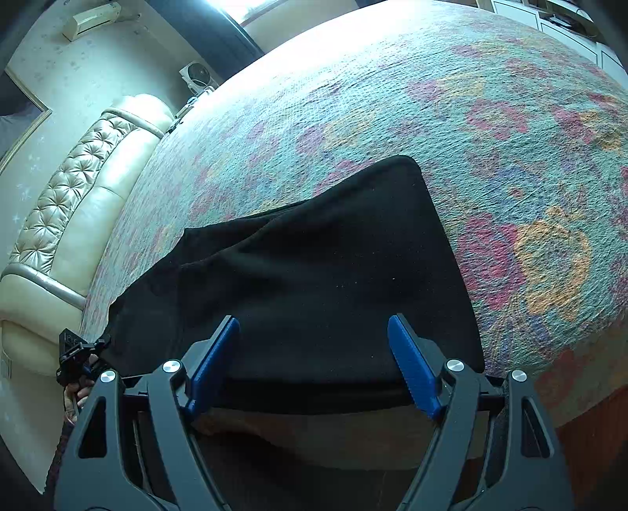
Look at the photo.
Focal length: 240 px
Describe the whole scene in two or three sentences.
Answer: A piece of black fabric lies on a bed with a colourful floral cover, in front of a gripper with blue-tipped fingers. A cream headboard with a tufted panel is on the left, and part of a second black gripper shows near the left edge of the bed. There is a bright window at the top and white furniture in the upper right.
Please report the distance between the lens and the surface at (339, 144). I need it in centimeters. Leave out the unit.
Answer: 26
Range to the floral bed cover at (432, 98)? I need it in centimeters. Leave out the unit.
Answer: 22
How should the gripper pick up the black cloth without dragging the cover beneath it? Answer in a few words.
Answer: Pinch an edge gently, then lift straight up.
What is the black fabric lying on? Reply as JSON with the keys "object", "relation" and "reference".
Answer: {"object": "black fabric", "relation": "on", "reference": "bed with a floral cover"}
